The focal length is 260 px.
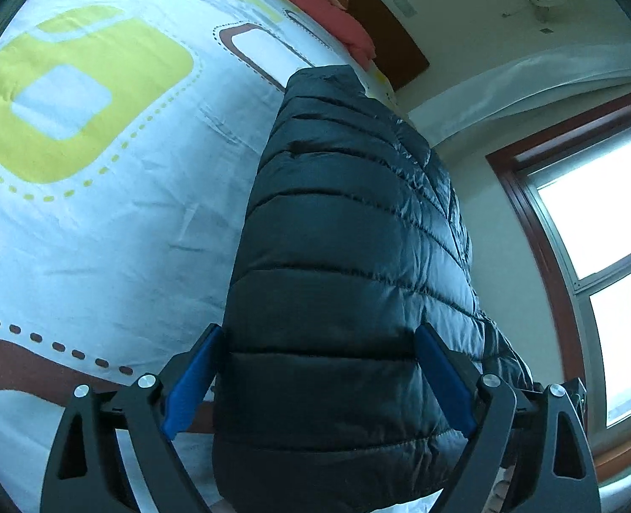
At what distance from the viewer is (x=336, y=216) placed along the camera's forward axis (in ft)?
0.41

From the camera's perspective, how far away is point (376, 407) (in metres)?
0.09

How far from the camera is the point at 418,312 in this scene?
0.389 ft

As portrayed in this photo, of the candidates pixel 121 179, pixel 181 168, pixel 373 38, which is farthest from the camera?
pixel 373 38

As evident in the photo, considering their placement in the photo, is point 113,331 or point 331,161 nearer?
point 113,331

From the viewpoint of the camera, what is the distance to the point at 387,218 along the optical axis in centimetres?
13.4

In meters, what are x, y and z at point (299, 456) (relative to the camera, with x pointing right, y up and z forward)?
(-0.006, -0.070, 0.071)

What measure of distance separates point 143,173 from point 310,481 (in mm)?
171

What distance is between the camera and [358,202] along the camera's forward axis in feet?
0.43

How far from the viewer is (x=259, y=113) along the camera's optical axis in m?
0.23

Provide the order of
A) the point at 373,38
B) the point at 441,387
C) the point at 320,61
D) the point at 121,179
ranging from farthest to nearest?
the point at 373,38 > the point at 320,61 > the point at 121,179 > the point at 441,387

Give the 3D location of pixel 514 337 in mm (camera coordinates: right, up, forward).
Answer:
(596, -242, 582)

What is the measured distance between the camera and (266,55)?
0.992ft

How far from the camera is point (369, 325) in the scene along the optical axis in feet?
0.34

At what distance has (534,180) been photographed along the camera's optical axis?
0.72 metres

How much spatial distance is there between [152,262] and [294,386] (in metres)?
0.09

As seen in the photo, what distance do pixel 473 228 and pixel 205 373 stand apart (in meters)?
0.95

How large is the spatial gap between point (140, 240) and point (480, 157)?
1.14 meters

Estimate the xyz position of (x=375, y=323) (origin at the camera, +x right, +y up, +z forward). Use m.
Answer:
(0.025, -0.028, 0.104)

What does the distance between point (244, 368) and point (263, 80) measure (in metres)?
0.32

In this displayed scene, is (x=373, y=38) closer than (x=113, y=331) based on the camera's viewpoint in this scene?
No

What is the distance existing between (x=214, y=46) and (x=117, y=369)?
0.33m

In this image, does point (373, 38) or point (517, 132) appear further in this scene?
point (373, 38)
